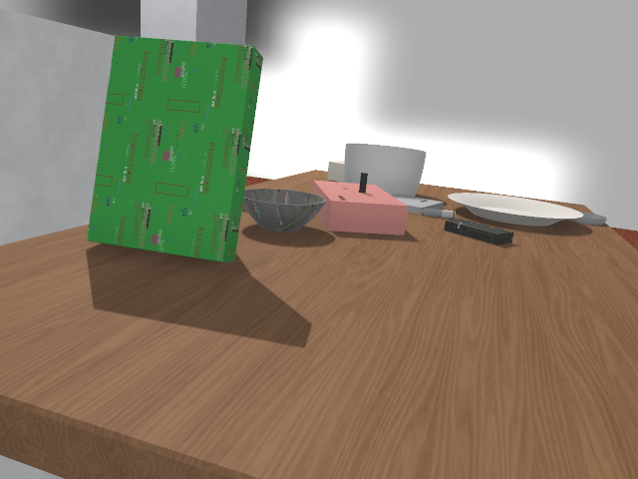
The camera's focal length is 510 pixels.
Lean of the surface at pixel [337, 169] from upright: 1 deg
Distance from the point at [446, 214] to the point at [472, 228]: 111 millimetres
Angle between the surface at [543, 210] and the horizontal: 21 deg
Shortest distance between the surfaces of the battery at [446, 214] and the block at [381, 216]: 63 millimetres
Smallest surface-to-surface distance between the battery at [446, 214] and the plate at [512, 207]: 20 millimetres
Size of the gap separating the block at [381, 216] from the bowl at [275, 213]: 6 millimetres
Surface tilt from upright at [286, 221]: 40 deg
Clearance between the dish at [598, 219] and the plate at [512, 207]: 10 millimetres
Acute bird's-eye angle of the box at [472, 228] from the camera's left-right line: 50 deg
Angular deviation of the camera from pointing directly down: 76 deg
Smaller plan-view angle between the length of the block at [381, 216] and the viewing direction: 9 deg
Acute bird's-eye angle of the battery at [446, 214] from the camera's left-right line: 0 deg
